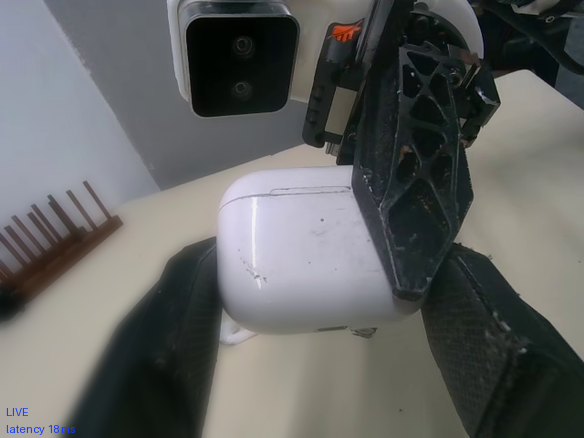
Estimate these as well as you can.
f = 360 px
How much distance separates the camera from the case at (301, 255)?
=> 8.1 centimeters
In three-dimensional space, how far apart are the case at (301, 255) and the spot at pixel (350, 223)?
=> 1.4 centimeters
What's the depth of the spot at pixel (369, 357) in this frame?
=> 18.5 centimeters
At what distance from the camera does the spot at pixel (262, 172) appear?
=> 9.8 centimeters
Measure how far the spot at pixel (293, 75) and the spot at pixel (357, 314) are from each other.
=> 10.4 centimeters
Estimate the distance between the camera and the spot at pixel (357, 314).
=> 7.9 centimeters
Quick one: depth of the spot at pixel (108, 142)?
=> 83.7 centimeters
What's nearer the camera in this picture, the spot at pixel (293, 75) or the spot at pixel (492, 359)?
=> the spot at pixel (492, 359)
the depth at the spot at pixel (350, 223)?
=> 8.5 centimeters
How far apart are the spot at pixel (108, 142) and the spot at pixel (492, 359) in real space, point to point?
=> 93.3 centimeters
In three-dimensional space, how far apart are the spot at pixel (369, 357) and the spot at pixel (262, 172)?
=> 13.0 centimeters
